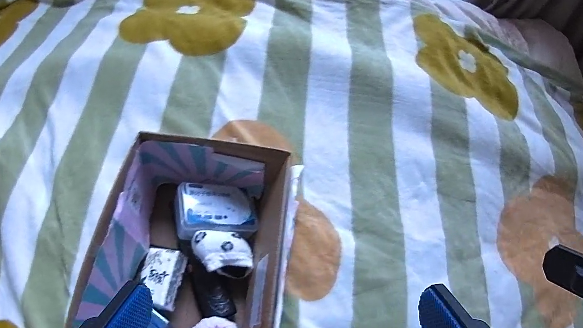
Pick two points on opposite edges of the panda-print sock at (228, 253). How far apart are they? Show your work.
Real span ≈ 6.8 cm
Edge pixels: (191, 247), (252, 257)
Span in the image = √((252 − 191)² + (257 − 247)²) = 62 px
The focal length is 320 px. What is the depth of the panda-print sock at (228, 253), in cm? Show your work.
Depth = focal length × real span ÷ span in the image = 320 × 6.8 ÷ 62 = 35.1 cm
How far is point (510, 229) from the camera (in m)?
0.461
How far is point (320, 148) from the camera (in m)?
0.483
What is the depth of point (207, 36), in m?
0.526
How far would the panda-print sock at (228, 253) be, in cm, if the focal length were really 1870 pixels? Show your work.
Depth = focal length × real span ÷ span in the image = 1870 × 6.8 ÷ 62 = 205.1 cm
